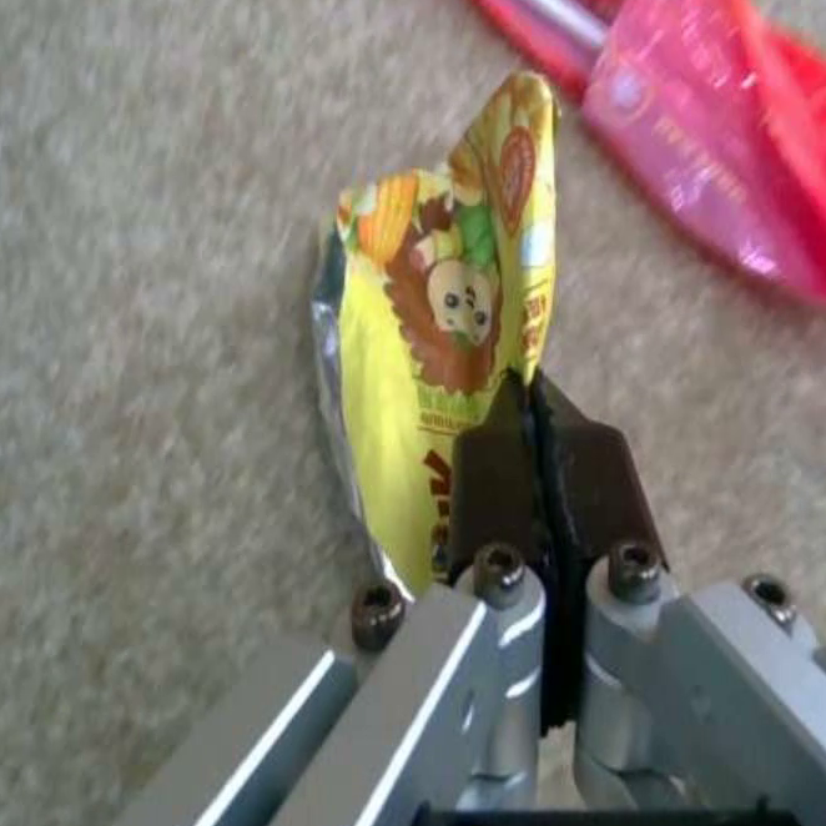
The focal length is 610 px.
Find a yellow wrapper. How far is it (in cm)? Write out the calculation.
Position in the image: (436, 282)
Opposite edges: (313, 310), (543, 344)
Size in pixels = sqrt((543 - 313)^2 + (344 - 310)^2) = 232 px
Actual size ≈ 5.7 cm
Depth = focal length * actual size / size in pixels = 610 * 5.7 / 232 = 15.0 cm
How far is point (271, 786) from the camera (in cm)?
6.7
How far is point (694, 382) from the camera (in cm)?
17.1
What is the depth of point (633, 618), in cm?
9.0
